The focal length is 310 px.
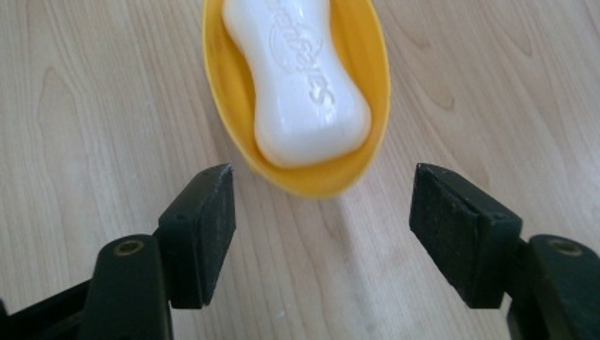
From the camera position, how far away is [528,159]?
0.18m

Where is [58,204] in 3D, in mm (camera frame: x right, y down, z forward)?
(-134, 20, 170)

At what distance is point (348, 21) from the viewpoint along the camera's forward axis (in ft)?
0.44

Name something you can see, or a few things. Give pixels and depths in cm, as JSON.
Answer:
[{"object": "yellow oval dish", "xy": [365, 70], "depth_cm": 13.0}]

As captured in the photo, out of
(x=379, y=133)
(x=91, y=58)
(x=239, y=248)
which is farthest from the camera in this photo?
(x=91, y=58)

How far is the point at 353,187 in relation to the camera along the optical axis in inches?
6.88

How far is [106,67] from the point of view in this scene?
0.19m

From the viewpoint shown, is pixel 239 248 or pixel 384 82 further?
pixel 239 248

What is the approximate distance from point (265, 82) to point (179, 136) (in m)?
0.08

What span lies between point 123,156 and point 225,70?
3.41 inches

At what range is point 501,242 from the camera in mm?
68

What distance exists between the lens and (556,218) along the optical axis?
173 millimetres

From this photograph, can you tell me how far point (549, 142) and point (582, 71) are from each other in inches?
2.14

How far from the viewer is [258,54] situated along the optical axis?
0.426ft

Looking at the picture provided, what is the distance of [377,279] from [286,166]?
0.09 metres

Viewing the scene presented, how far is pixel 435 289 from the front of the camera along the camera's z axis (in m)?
0.16

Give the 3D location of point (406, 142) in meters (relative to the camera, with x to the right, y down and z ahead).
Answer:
(0.063, -0.016, 0.181)
